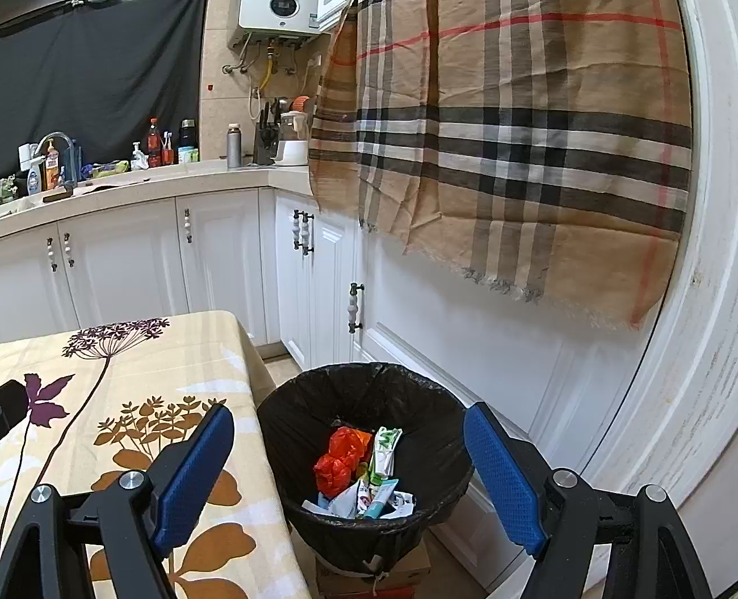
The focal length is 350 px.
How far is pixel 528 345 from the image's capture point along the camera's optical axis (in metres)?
0.416

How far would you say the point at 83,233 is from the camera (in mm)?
847

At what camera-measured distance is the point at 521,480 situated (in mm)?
73

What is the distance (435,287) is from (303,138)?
3.401 ft

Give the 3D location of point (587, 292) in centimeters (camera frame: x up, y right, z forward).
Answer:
(0.9, 21.9, 30.2)

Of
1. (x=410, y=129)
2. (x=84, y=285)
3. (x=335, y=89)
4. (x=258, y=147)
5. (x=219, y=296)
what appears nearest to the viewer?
(x=410, y=129)

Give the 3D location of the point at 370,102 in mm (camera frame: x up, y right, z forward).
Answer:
(331, 6, 522)

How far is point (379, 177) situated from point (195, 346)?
37.2 centimetres

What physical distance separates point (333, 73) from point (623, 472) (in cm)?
76.9

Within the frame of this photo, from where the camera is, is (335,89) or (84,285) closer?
(335,89)

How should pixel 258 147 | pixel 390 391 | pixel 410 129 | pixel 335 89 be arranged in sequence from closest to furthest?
pixel 410 129
pixel 390 391
pixel 335 89
pixel 258 147

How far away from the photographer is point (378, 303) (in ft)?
2.349

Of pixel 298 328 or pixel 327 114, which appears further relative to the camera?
pixel 298 328

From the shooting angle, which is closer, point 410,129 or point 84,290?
point 410,129

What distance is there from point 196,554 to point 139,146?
1747 mm

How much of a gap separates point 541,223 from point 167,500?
0.371 m

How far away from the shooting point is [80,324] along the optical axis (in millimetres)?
929

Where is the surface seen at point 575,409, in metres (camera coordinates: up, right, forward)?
(-0.130, 0.255, 0.361)

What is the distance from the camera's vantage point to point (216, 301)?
1.213 meters

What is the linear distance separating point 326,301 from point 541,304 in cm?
63.7

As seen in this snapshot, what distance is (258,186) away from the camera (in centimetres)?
112.6

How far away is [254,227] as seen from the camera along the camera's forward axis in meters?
1.189

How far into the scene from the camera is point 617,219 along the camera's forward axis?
0.258 m
